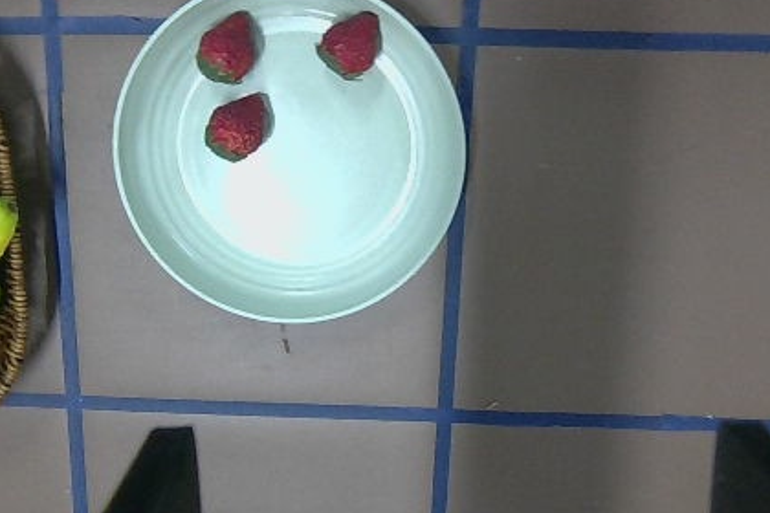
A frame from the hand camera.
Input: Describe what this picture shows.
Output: Three red strawberries sit on a pale green plate on a grey surface marked with blue lines, with part of a wicker basket at the left and dark gripper fingers at the bottom.
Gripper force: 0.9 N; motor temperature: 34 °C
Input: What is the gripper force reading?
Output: 0.9 N
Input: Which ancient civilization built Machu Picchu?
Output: The Inca built Machu Picchu.
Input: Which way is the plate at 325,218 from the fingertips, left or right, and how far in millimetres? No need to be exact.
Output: left 58 millimetres
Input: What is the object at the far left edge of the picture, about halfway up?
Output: It is part of a woven basket.
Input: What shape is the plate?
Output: Round
